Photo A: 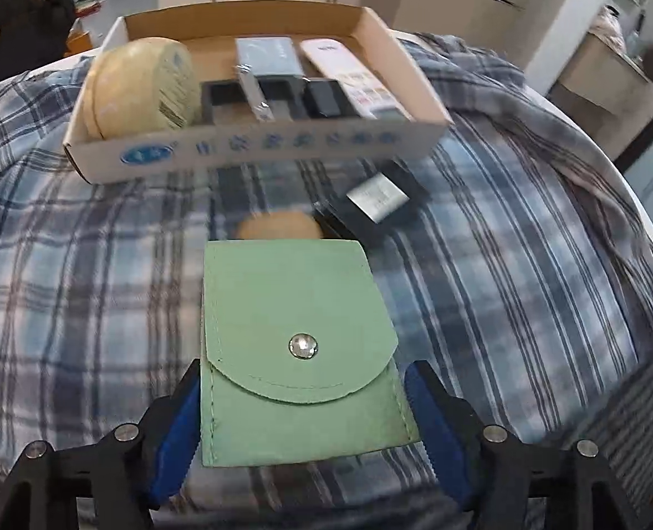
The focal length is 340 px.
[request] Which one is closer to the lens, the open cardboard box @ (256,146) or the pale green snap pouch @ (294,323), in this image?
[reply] pale green snap pouch
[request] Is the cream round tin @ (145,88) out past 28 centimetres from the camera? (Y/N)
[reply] N
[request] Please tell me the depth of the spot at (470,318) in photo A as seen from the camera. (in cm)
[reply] 18.3
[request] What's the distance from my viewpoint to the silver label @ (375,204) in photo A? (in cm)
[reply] 18.4
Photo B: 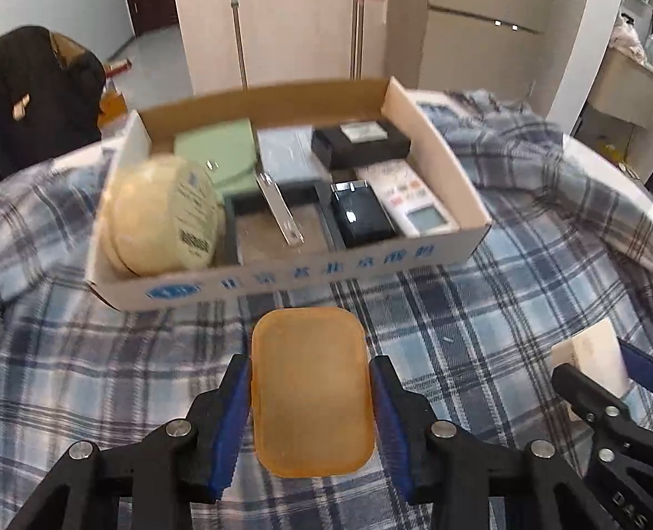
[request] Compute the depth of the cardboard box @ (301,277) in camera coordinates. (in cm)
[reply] 19.0
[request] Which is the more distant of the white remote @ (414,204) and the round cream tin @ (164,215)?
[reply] white remote
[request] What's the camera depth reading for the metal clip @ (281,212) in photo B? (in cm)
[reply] 21.2
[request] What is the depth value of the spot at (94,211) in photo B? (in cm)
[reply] 23.3
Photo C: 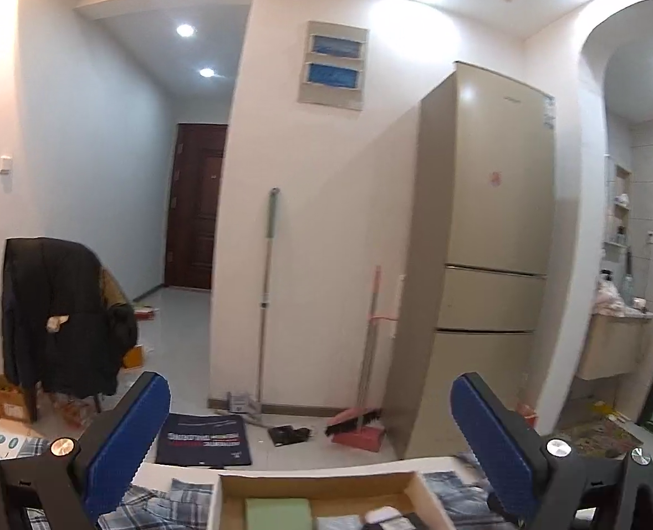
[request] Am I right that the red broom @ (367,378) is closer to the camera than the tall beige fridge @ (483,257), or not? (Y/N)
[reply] N
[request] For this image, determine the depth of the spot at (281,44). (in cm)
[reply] 149.8
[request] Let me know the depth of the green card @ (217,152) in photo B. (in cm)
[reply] 26.1
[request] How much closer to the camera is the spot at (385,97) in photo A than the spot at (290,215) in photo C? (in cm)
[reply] 138.0
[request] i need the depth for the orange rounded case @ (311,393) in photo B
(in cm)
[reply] 11.3
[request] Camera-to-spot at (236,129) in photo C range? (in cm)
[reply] 154.0
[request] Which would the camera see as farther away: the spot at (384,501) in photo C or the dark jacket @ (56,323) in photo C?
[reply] dark jacket @ (56,323) in photo C
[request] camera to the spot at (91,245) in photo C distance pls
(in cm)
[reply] 228.8
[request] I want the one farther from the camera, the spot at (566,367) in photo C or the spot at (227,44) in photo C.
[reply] spot at (227,44) in photo C
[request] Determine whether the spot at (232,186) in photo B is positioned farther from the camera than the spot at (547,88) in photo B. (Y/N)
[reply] N
